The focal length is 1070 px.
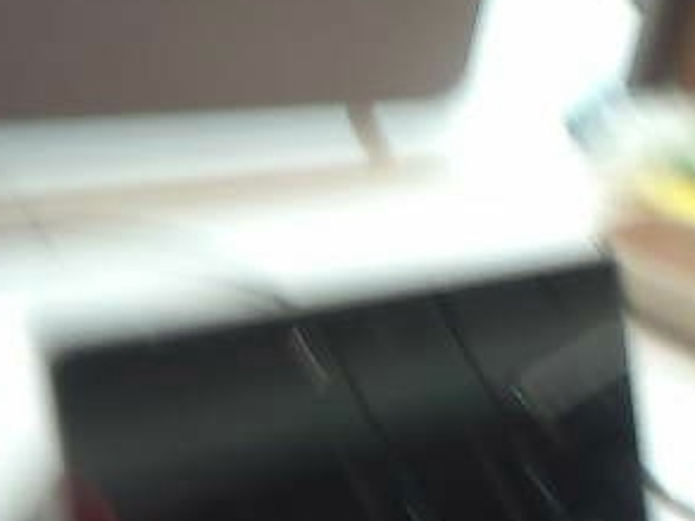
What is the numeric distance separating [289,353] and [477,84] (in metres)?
0.82

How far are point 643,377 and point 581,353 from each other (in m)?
0.33

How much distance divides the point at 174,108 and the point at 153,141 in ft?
0.17

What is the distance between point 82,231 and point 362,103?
0.28 m

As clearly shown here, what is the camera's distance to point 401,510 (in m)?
0.32

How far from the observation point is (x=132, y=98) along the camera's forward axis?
2.630ft

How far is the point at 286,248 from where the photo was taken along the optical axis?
750 millimetres

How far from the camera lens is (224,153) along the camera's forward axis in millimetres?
878

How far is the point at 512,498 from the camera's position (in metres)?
0.34

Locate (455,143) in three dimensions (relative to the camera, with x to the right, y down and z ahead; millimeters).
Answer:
(97, -105, 961)

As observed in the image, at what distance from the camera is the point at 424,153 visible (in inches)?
37.04

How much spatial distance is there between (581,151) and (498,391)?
26.70 inches

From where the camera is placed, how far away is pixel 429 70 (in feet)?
3.05

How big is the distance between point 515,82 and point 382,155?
26.3 cm

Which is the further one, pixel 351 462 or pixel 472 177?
pixel 472 177

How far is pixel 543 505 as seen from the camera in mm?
341

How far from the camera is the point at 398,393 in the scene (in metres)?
0.32

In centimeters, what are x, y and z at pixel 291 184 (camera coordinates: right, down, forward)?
(-4.4, -6.0, 85.3)

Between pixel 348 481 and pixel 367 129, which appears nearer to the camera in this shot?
pixel 348 481

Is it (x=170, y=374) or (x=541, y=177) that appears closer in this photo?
(x=170, y=374)

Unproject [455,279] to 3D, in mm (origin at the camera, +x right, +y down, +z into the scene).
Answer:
(33, 6, 328)
